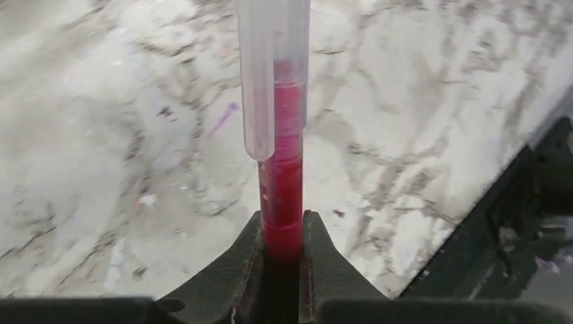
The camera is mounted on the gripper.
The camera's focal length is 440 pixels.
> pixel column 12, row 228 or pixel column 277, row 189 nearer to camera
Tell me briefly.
Should be pixel column 277, row 189.
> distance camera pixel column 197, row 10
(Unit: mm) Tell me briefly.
I'd say 244 mm.
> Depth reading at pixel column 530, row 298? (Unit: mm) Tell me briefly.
It's roughly 462 mm from the lens.
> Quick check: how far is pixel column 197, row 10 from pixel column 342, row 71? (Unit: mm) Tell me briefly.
That's roughly 109 mm.
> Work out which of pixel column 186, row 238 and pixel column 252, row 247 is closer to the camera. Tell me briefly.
Pixel column 252, row 247, it seems.
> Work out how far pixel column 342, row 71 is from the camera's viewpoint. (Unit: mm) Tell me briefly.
About 306 mm from the camera.
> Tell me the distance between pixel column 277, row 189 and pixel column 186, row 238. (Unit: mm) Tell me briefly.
About 158 mm.
